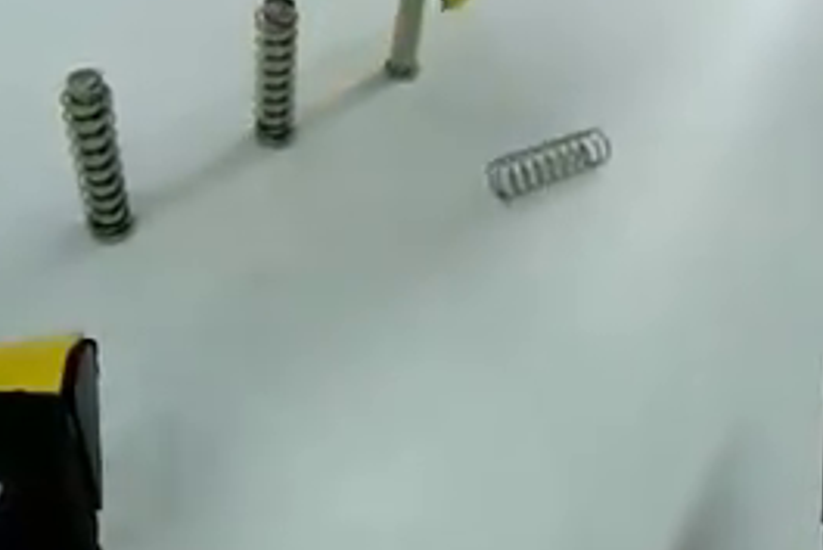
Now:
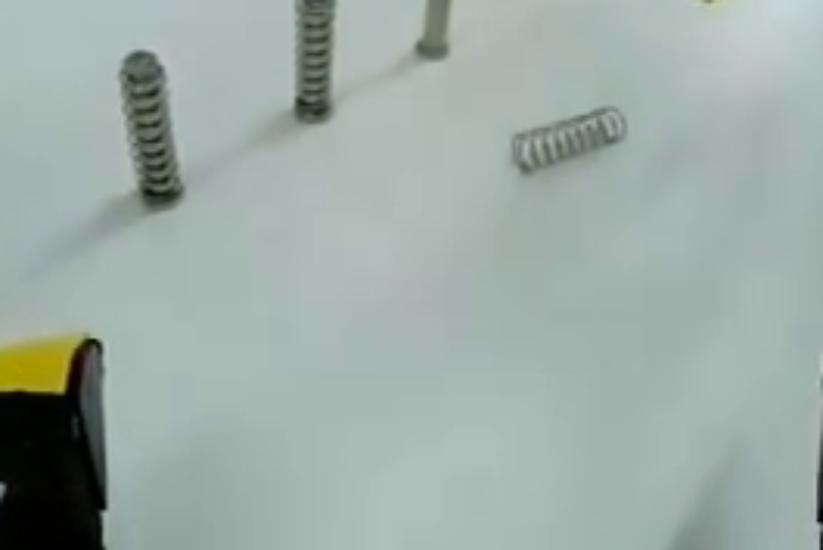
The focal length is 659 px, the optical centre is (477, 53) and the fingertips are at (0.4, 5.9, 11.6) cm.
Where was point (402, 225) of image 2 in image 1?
[372, 257]
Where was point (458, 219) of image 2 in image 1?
[433, 246]
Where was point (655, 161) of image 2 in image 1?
[639, 186]
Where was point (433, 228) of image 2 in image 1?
[406, 260]
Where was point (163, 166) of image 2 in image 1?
[112, 195]
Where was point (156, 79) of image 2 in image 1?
[102, 101]
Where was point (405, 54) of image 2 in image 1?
[373, 74]
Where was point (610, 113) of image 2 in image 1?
[593, 135]
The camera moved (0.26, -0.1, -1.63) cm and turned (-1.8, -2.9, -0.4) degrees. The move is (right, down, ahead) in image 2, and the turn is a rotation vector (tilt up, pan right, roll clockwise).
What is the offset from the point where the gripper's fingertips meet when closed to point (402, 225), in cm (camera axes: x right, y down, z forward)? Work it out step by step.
Same point in image 1: (372, 257)
Lens distortion: small
With the camera's turn undone = (372, 257) rotated by (1.8, 2.9, 0.4) degrees = (405, 233)
Shift in y = 233 - 225 = 8 px, too small to triangulate
Depth ~ 22.6 cm
Right of the camera ~ -2.7 cm
Down from the camera ~ 6.1 cm
Offset = (right, down, depth) - fingertips = (-2.7, 6.1, 22.6) - (0.4, 5.9, 11.6) = (-3.1, 0.2, 11.0) cm
Between the fingers? no
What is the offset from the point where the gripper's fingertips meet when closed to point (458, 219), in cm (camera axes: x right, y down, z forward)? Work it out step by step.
Same point in image 1: (433, 246)
Lens distortion: small
With the camera's turn undone = (433, 246) rotated by (1.8, 2.9, 0.4) degrees = (465, 223)
Shift in x = 465 - 458 = 7 px, too small to triangulate
Depth ~ 23.3 cm
Right of the camera = (x - centre x) * depth / focal length = (458 - 477) * 23.3 / 659 = -0.7 cm
Down from the camera = (y - centre y) * depth / focal length = (219 - 53) * 23.3 / 659 = 5.9 cm
Offset = (right, down, depth) - fingertips = (-0.7, 5.9, 23.3) - (0.4, 5.9, 11.6) = (-1.1, 0.0, 11.7) cm
Between the fingers? no
